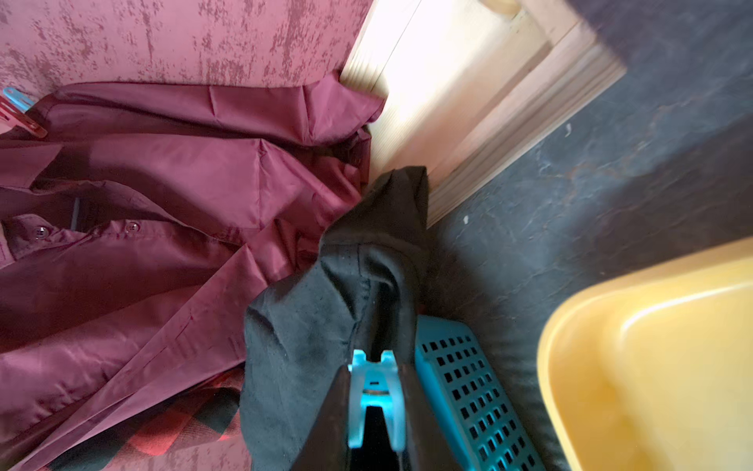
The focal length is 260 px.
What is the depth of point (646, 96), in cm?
15.6
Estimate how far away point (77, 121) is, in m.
0.341
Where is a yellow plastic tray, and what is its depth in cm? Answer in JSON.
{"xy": [647, 342], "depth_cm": 15.2}
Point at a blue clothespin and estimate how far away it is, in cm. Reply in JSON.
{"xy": [375, 380], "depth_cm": 8.4}
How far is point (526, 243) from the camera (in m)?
0.214
